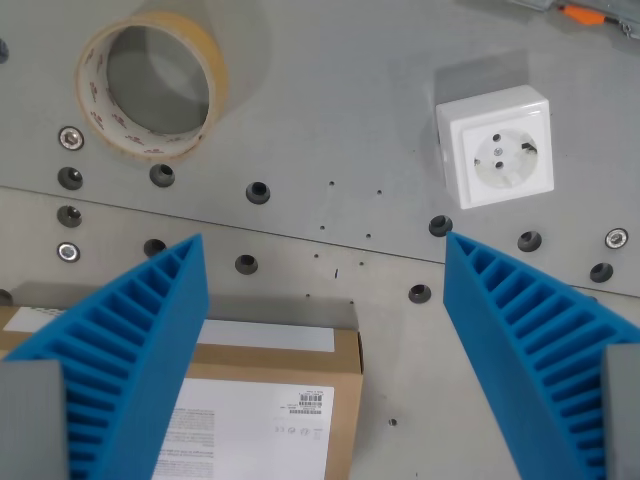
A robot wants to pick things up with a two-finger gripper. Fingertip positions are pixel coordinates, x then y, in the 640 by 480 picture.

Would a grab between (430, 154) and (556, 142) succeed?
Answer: Yes

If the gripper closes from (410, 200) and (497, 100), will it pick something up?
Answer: No

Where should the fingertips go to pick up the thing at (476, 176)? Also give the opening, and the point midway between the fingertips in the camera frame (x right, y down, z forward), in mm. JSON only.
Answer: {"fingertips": [[428, 157], [556, 132]], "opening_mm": 85, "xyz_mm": [114, -69, 412]}

